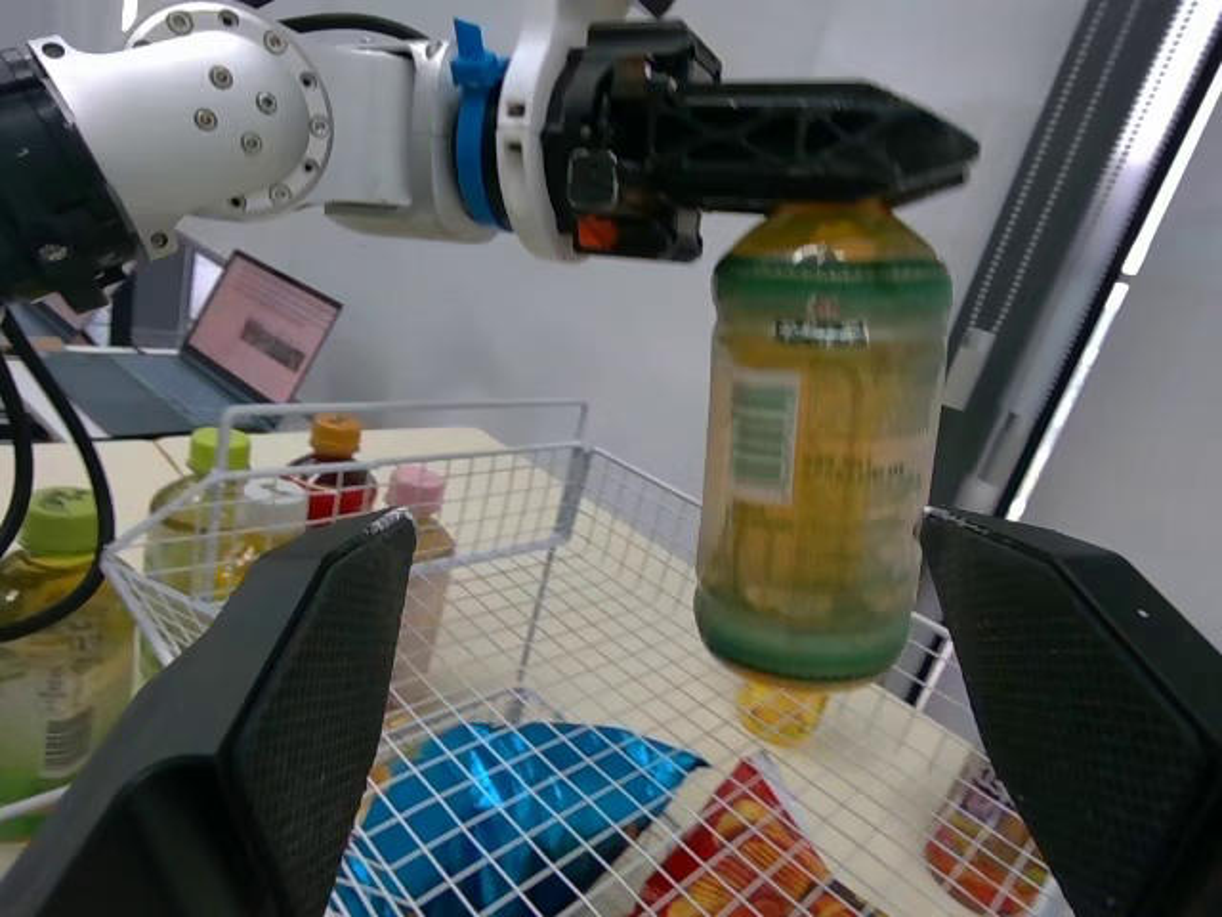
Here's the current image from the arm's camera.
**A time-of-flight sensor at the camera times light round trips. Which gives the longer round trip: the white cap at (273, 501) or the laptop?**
The laptop.

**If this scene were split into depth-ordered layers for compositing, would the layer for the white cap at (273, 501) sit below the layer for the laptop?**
No.

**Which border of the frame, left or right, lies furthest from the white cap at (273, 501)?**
Right.

